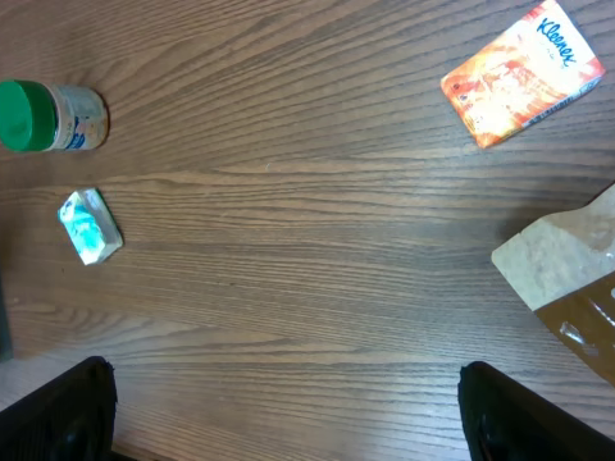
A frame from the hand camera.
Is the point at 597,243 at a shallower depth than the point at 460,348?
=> Yes
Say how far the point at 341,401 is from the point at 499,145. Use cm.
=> It comes to 25.4 cm.
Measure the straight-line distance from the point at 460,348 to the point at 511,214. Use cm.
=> Straight line: 10.9 cm.
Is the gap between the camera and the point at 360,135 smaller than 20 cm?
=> No
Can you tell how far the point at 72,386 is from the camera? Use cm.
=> 7.5 cm from the camera.
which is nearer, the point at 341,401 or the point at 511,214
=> Should be the point at 511,214.
